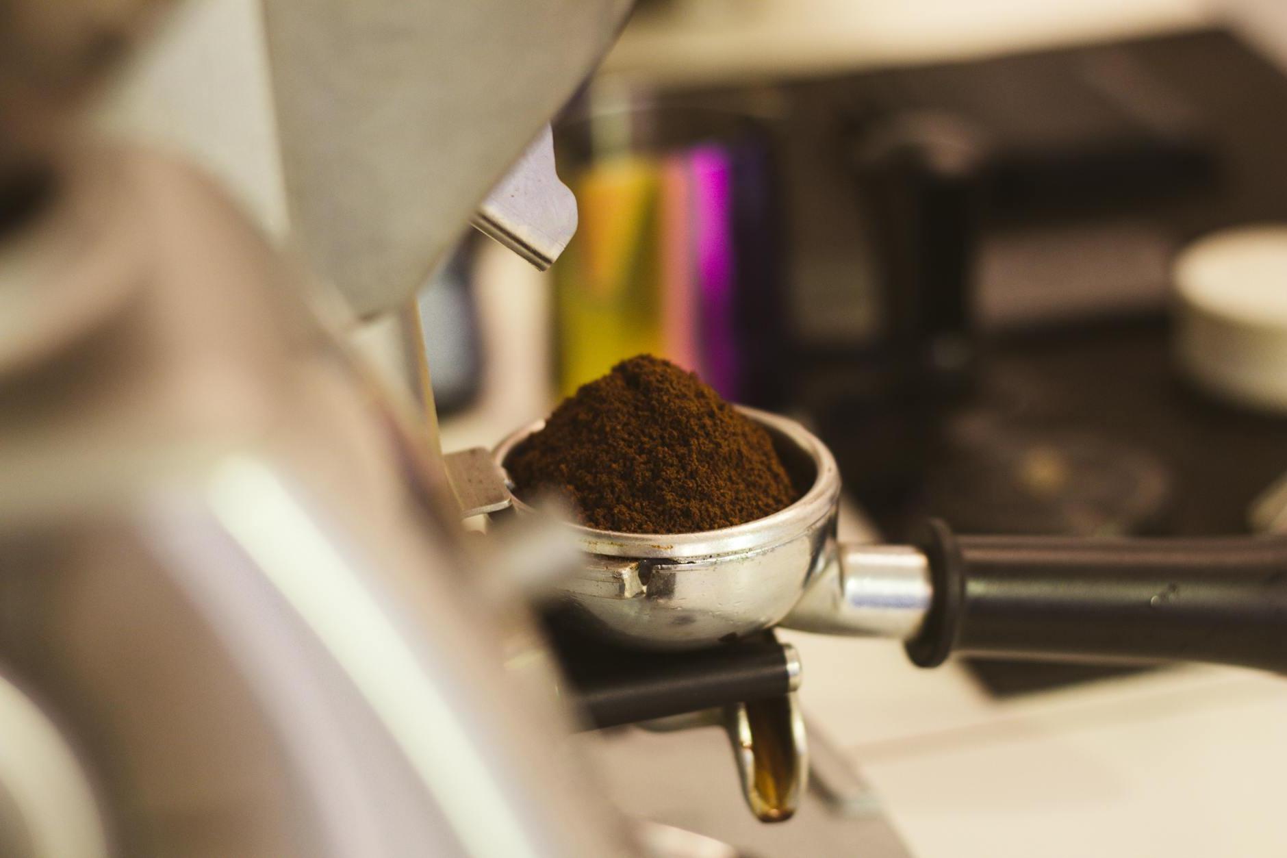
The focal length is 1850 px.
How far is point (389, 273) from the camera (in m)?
0.412
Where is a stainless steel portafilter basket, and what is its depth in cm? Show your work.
Location: (732, 567)
Edges: (563, 583), (922, 555)
Apparent span = sqrt((922 - 563)^2 + (583 - 555)^2) = 360 px
Physical span: about 7.8 cm
Depth = focal length * physical span / apparent span = 1850 * 7.8 / 360 = 40.1 cm
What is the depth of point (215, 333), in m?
0.297
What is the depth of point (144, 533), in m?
0.278
